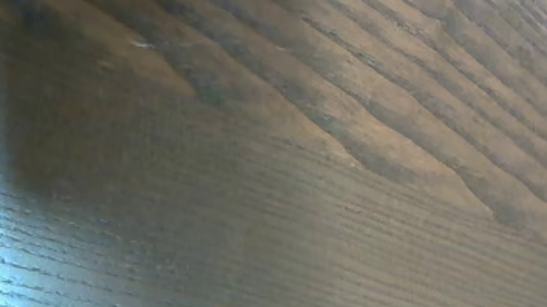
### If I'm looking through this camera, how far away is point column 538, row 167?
26.0 cm

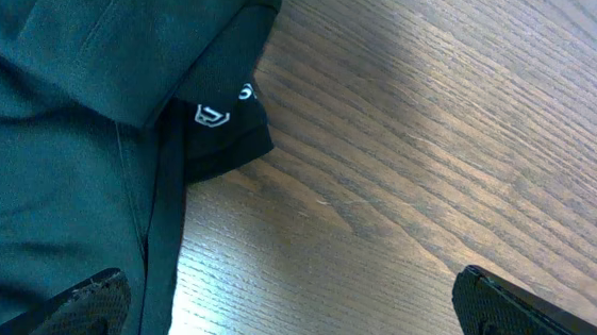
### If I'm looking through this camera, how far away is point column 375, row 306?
20.4 cm

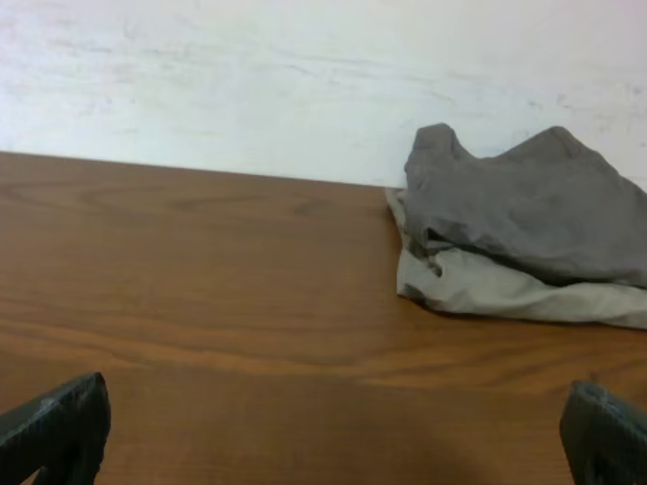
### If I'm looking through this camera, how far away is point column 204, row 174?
60.1 cm

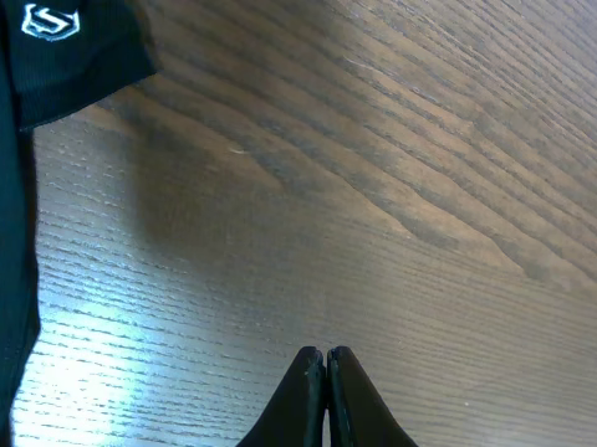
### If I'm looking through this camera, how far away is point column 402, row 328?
21.3 cm

